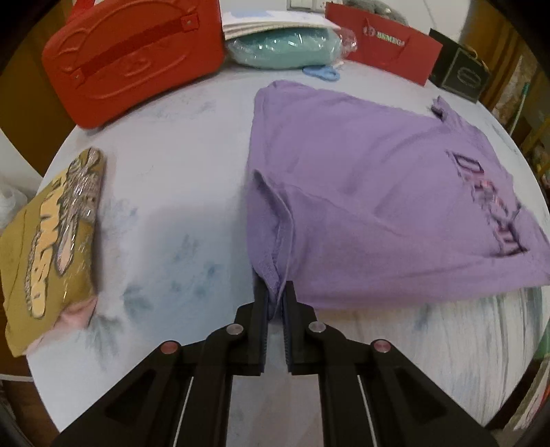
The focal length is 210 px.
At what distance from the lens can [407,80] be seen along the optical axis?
32.2 centimetres

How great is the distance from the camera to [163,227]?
16.6 centimetres

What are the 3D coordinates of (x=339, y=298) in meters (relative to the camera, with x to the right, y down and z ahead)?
(0.047, 0.046, 0.140)

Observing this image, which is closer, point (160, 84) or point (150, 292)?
point (150, 292)

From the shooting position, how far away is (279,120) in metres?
0.22

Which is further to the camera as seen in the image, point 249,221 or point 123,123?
point 123,123

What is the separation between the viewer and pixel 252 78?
0.892 feet

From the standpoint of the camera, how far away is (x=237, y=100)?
241 millimetres

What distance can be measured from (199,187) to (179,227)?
41 millimetres

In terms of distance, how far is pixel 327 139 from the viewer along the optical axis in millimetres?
204

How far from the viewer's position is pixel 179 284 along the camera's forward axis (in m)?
0.15

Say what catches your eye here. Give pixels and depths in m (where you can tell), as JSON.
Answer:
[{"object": "moulded red case", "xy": [134, 58]}, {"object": "black gift bag", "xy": [461, 76]}, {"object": "folded mustard garment", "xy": [45, 248]}, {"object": "round desk", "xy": [179, 193], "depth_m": 0.180}, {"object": "soft purple T-shirt", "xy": [361, 193], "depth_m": 0.176}, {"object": "red paper bag", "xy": [388, 48]}]

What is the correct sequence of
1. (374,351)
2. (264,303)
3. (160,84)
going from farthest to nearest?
(160,84), (264,303), (374,351)

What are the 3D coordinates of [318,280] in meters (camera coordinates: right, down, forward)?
(0.032, 0.032, 0.143)

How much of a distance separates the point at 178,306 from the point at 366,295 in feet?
0.46

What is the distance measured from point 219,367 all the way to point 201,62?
1.211ft

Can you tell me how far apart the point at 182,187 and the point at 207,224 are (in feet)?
0.16

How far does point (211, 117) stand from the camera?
22.6cm
